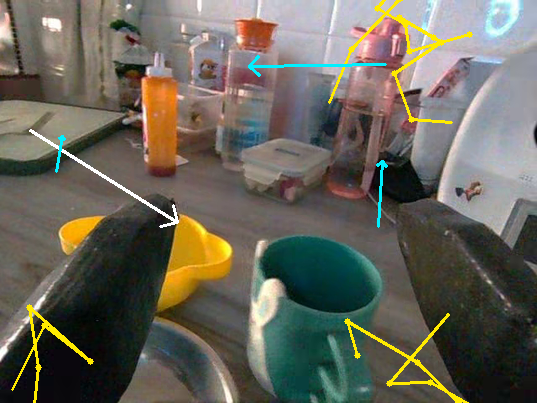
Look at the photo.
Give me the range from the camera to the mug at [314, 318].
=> about 17.5 centimetres
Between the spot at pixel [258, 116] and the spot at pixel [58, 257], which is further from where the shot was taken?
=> the spot at pixel [258, 116]
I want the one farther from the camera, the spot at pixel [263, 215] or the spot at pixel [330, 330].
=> the spot at pixel [263, 215]
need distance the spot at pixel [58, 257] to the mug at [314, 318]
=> about 27.5 centimetres
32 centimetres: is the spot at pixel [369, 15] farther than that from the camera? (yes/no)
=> yes
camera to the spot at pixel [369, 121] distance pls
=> about 50.7 centimetres
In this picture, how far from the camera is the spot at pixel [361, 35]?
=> about 48.1 centimetres
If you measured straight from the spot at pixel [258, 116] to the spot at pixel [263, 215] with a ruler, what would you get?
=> about 20.5 centimetres
